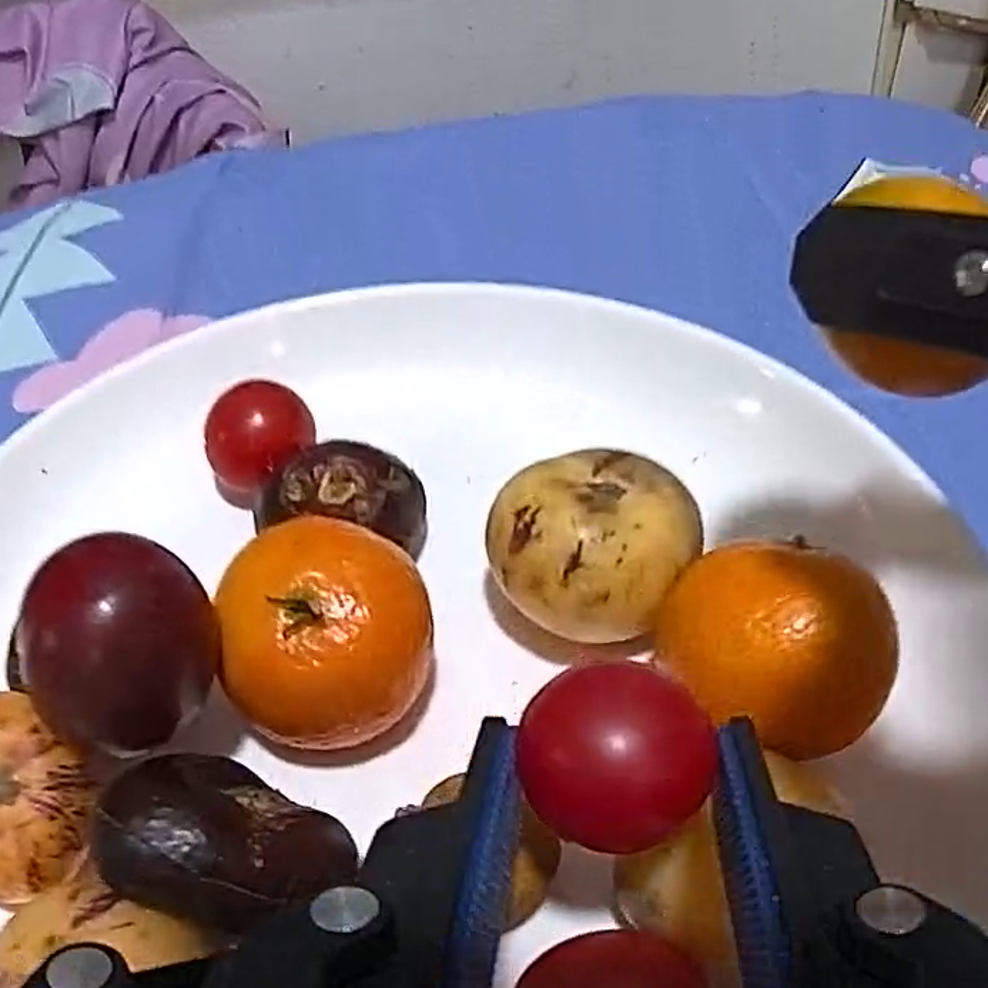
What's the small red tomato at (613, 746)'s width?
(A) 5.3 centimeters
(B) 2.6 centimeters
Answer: B
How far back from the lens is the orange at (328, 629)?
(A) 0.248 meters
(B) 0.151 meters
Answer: B
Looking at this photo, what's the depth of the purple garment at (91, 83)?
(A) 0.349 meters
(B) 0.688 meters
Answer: B
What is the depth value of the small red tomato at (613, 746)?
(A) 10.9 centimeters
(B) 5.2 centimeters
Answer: A
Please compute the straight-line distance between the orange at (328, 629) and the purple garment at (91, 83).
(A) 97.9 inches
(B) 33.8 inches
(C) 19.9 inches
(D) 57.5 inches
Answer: B
